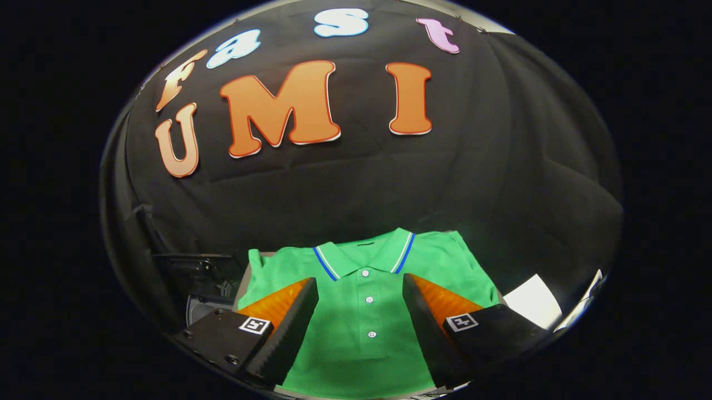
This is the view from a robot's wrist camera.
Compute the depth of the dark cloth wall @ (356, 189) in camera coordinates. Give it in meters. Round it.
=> I'd say 0.64 meters.
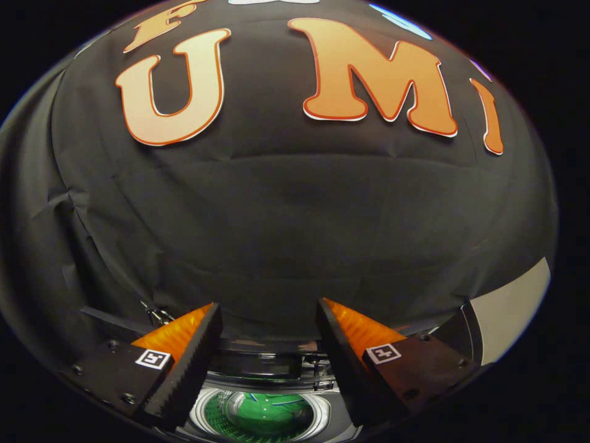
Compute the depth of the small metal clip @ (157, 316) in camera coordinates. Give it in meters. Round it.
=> I'd say 0.63 meters.
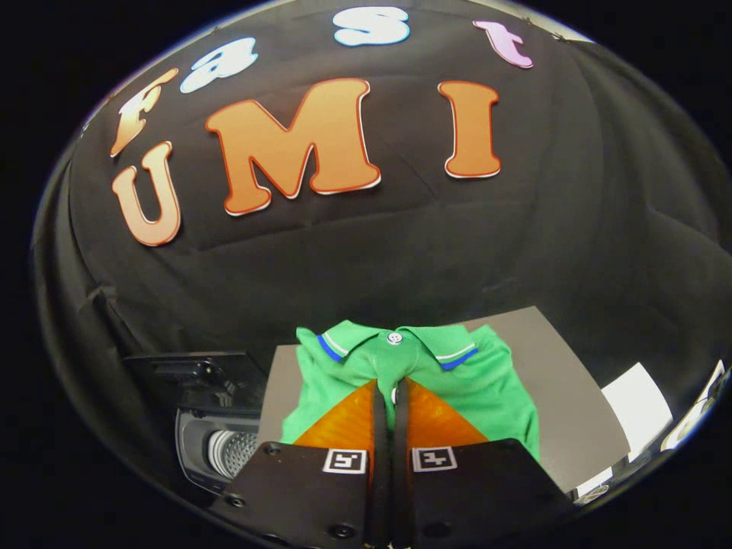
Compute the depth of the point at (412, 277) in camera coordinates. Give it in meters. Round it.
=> I'd say 0.66 meters.
